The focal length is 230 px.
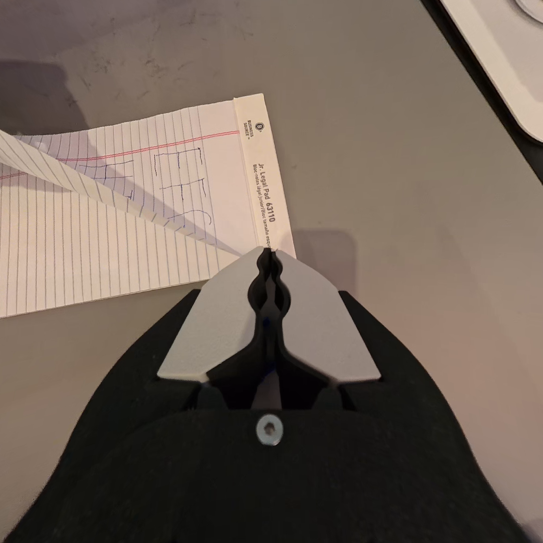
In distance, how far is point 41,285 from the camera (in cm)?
15.3

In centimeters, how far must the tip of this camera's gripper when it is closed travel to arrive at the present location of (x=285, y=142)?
8.5

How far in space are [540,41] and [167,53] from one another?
0.892 ft

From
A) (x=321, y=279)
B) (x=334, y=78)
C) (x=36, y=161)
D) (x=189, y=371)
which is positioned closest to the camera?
(x=189, y=371)

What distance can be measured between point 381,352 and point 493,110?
20.2cm

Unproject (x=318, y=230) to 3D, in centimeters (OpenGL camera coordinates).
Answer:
(3.1, 2.7, -15.2)

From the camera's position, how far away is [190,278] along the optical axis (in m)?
0.149

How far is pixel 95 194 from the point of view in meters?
0.158

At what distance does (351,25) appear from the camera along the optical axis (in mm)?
175

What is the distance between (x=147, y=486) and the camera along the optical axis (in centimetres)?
4.1

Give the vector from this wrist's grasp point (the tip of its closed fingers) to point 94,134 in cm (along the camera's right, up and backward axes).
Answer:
(-13.1, 9.2, -2.7)

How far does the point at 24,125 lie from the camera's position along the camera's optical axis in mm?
175

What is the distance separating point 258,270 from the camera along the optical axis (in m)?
0.106

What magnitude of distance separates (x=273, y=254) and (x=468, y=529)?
0.103 metres

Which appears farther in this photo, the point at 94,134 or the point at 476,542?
the point at 94,134

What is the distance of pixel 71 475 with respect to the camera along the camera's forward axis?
0.147 feet

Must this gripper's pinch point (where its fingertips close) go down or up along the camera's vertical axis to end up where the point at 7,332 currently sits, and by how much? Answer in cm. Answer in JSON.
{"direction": "down", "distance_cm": 5.1}

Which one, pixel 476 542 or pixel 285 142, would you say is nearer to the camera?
pixel 476 542

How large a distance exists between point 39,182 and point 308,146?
0.195 metres

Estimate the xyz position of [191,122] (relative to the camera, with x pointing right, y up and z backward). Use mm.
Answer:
(-59, 109, -167)

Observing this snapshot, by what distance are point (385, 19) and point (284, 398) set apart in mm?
283

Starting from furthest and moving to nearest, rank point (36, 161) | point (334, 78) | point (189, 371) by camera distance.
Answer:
point (334, 78)
point (36, 161)
point (189, 371)

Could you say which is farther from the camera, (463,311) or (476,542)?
(463,311)

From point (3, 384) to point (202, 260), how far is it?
14.9 cm

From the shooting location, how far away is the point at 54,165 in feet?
0.464

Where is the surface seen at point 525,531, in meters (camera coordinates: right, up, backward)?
(0.134, -0.137, -0.120)

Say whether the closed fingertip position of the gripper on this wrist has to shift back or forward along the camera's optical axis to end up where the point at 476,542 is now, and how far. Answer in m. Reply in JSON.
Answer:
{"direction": "back", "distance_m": 0.107}
